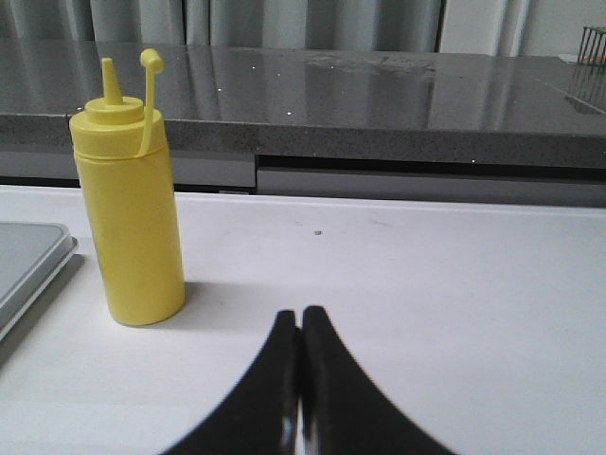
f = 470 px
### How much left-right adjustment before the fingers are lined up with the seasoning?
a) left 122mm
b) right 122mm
a) left 122mm

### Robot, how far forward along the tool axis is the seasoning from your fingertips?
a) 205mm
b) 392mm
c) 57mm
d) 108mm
a) 205mm

